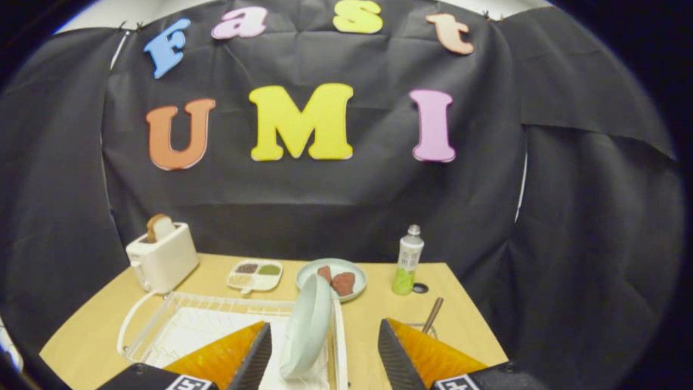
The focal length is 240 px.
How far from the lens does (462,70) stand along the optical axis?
756 mm

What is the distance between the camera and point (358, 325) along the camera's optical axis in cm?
46.1

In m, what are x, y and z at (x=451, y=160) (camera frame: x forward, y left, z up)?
(0.829, -0.383, 0.155)

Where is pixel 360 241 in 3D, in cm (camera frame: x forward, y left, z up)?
(86.6, -5.0, -19.1)

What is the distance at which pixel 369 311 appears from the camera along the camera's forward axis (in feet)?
1.686

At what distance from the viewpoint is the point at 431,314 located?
35.5 centimetres

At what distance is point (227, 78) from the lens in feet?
2.318

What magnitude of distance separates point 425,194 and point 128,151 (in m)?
1.204

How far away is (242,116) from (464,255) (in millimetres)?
1031

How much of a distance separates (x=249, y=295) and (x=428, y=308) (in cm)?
46.5

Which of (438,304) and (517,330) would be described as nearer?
(438,304)

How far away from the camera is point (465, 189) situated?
33.39 inches

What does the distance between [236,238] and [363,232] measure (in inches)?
18.70

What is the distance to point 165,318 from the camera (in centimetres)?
38.0

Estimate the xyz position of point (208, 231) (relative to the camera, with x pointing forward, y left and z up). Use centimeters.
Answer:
(81.1, 52.4, -14.5)

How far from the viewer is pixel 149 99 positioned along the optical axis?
2.174 feet

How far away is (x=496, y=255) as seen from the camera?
0.883m

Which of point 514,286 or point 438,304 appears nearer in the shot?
point 438,304

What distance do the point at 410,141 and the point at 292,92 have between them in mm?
444

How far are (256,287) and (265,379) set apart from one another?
32.2 centimetres

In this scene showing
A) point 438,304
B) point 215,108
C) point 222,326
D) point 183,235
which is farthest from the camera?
point 215,108

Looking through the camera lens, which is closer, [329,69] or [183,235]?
[183,235]

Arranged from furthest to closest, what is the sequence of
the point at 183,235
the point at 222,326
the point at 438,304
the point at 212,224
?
the point at 212,224 → the point at 183,235 → the point at 222,326 → the point at 438,304
